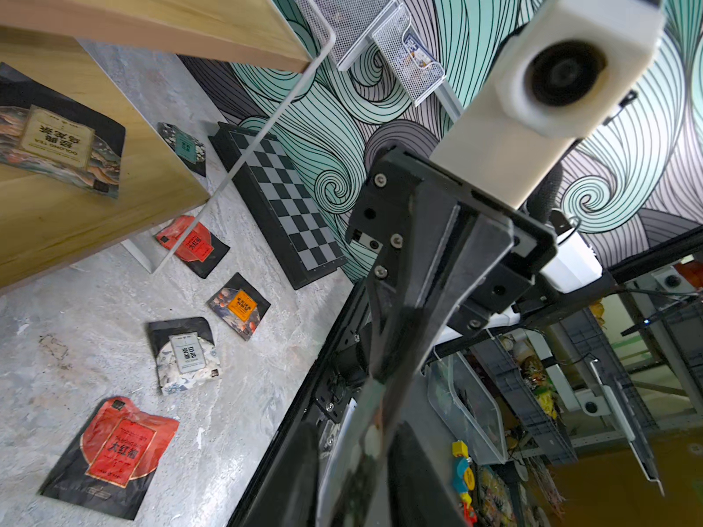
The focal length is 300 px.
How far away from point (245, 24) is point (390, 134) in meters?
0.571

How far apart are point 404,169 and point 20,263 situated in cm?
23.6

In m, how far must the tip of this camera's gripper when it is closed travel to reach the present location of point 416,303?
0.048

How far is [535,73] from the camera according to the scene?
0.347 ft

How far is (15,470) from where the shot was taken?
242 mm

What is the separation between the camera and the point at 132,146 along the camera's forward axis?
0.279 metres

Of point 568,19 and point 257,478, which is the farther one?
point 257,478

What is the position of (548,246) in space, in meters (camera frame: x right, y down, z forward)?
(0.101, -0.008, 0.150)

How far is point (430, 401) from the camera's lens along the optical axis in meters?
0.783

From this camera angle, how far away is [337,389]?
535 millimetres

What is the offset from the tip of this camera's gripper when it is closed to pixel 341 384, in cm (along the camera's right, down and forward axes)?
(-2.0, 16.0, 45.7)

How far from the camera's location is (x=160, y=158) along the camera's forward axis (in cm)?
29.7

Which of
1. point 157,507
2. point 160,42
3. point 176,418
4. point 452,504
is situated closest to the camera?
point 452,504

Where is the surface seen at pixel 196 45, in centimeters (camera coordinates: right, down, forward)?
(-7.0, -9.2, 13.5)

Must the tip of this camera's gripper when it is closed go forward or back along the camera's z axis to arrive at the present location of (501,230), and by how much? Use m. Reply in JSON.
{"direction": "forward", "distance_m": 0.036}

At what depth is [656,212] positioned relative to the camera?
0.608 metres

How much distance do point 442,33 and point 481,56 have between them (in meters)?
0.088

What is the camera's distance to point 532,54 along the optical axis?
10.1 cm

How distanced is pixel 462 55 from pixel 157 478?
2.575ft

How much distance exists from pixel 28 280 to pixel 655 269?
973 mm

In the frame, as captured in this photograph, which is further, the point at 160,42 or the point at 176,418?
the point at 176,418

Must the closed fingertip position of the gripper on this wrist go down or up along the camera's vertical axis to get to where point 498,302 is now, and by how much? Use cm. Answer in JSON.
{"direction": "up", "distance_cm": 3.0}

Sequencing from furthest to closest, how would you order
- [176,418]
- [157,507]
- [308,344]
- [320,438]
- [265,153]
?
[265,153] > [308,344] > [320,438] > [176,418] > [157,507]

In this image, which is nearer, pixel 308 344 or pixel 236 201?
pixel 308 344

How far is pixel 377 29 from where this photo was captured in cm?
55.5

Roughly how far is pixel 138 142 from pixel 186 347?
232 millimetres

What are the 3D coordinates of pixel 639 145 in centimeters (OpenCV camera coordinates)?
(55.9, -21.5, 57.3)
